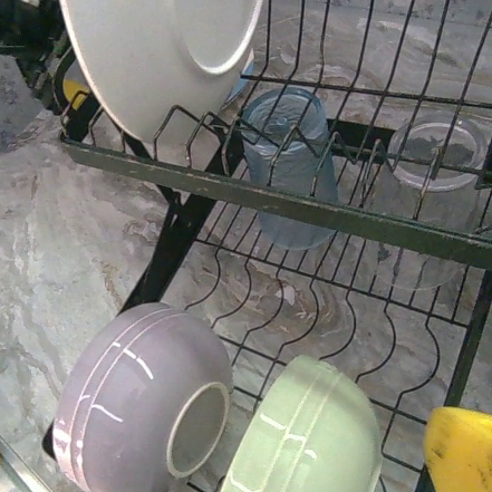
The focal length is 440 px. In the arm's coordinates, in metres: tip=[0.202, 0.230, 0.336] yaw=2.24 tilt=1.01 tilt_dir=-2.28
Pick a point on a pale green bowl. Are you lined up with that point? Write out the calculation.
Pale green bowl: pixel (305, 471)
Going straight down, the gripper lands at: (296, 485)
Gap right in the image ≈ 0.005 m
Gap up in the image ≈ 0.006 m
Image right, in the arm's axes = (cos(yaw), sin(yaw)) = (cos(2.24), sin(2.24)) = (-0.620, 0.784)
Image up, in the arm's axes = (-sin(yaw), cos(yaw)) = (-0.784, -0.620)
Move = gap right × image right + gap up × image up = 0.005 × (-0.620, 0.784) + 0.006 × (-0.784, -0.620) = (-0.008, 0.000) m
New position = tip + move = (0.202, 0.230) + (-0.008, 0.000) = (0.194, 0.230) m
Distance to move = √((-0.008)² + 0.000²) = 0.008 m
Lined up (within 0.02 m)? 0.008 < 0.02, so yes
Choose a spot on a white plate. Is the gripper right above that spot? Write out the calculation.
White plate: pixel (153, 56)
Going straight down, the gripper lands at: (296, 485)
Gap right in the image ≈ -0.032 m
Gap up in the image ≈ 0.177 m
Image right, in the arm's axes = (cos(yaw), sin(yaw)) = (cos(2.24), sin(2.24)) = (-0.620, 0.784)
Image up, in the arm's axes = (-sin(yaw), cos(yaw)) = (-0.784, -0.620)
Move = gap right × image right + gap up × image up = -0.032 × (-0.620, 0.784) + 0.177 × (-0.784, -0.620) = (-0.119, -0.135) m
New position = tip + move = (0.202, 0.230) + (-0.119, -0.135) = (0.083, 0.095) m
Distance to move = √((-0.119)² + (-0.135)²) = 0.180 m
Lined up (within 0.02 m)? 0.180 ≥ 0.02, so no
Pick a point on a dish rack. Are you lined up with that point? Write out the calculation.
Dish rack: pixel (210, 231)
Going straight down, the gripper lands at: (296, 485)
Gap right in the image ≈ -0.085 m
Gap up in the image ≈ 0.279 m
Image right, in the arm's axes = (cos(yaw), sin(yaw)) = (cos(2.24), sin(2.24)) = (-0.620, 0.784)
Image up, in the arm's axes = (-sin(yaw), cos(yaw)) = (-0.784, -0.620)
Move = gap right × image right + gap up × image up = -0.085 × (-0.620, 0.784) + 0.279 × (-0.784, -0.620) = (-0.166, -0.240) m
New position = tip + move = (0.202, 0.230) + (-0.166, -0.240) = (0.036, -0.010) m
Distance to move = √((-0.166)² + (-0.240)²) = 0.292 m
Lined up (within 0.02 m)? 0.292 ≥ 0.02, so no
